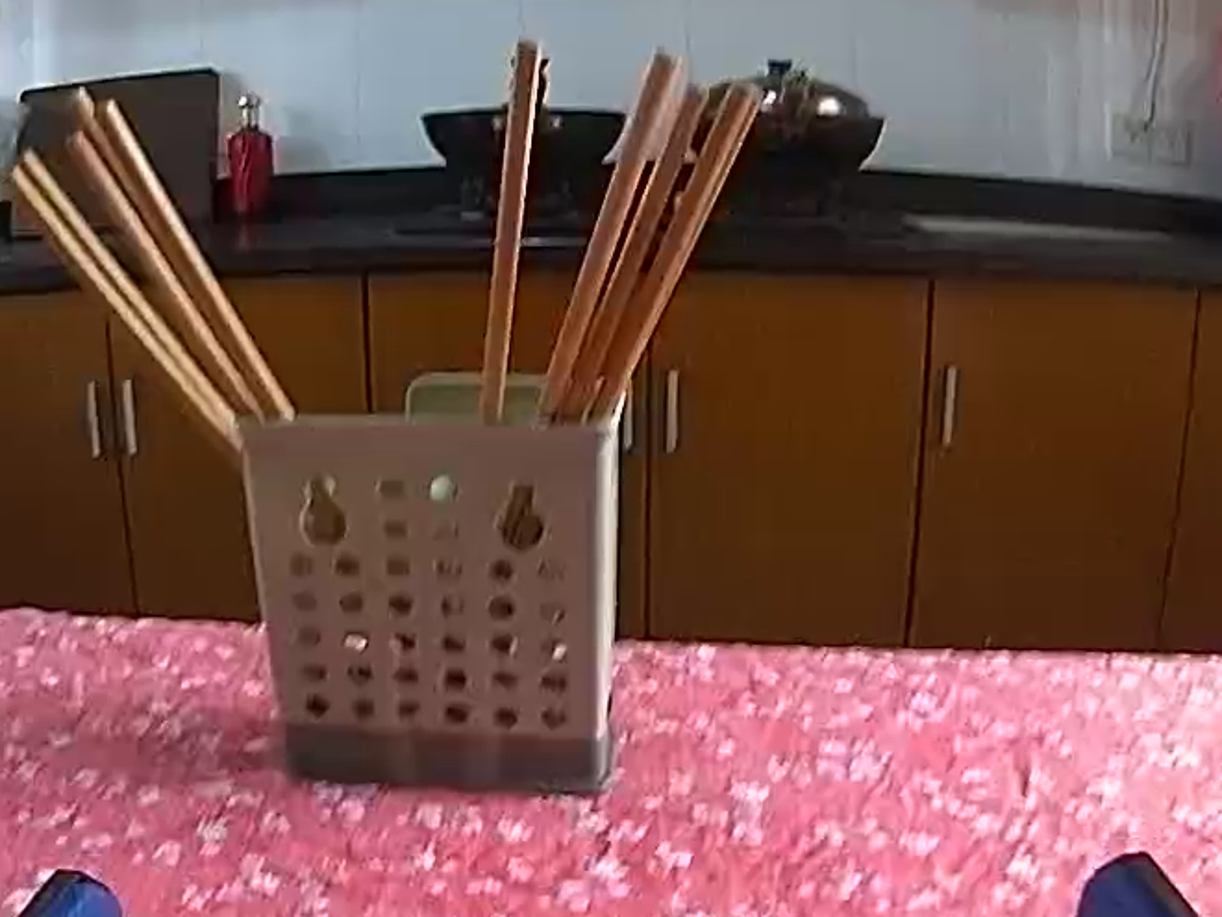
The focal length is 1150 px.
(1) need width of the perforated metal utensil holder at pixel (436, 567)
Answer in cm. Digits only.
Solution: 13.1
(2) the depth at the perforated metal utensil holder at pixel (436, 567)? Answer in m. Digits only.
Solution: 0.400
